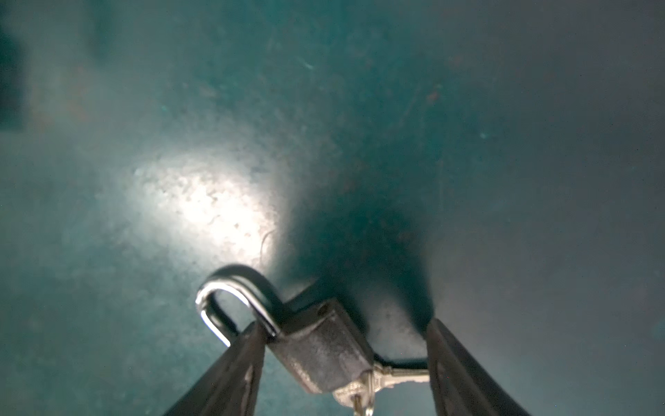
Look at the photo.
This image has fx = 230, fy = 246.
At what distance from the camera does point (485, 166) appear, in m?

The depth of point (485, 166) is 0.077 metres.

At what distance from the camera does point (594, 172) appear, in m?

The depth of point (594, 172) is 0.077 metres.

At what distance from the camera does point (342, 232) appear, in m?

The depth of point (342, 232) is 0.085 metres.

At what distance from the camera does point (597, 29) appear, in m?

The depth of point (597, 29) is 0.066 metres.

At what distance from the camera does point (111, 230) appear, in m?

The depth of point (111, 230) is 0.086 metres.

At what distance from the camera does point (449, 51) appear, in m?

The depth of point (449, 51) is 0.068 metres.

